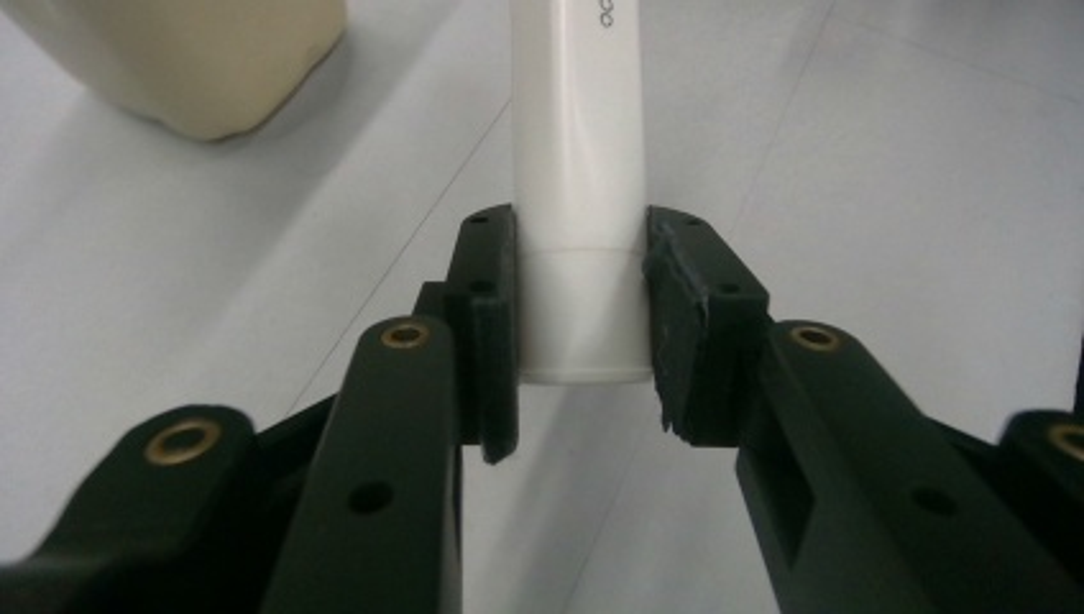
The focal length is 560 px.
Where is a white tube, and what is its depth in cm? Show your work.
Pixel: (576, 93)
Endpoints: (517, 192), (642, 189)
Size in pixels = √((642 − 517)² + (192 − 189)²) = 125 px
Physical size ≈ 2.3 cm
Distance from the camera = focal length × physical size / size in pixels = 560 × 2.3 / 125 = 10.3 cm
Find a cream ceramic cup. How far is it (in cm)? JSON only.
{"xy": [198, 62], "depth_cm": 15.8}
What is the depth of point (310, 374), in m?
0.16
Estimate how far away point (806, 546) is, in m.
0.07
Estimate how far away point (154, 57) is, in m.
0.15
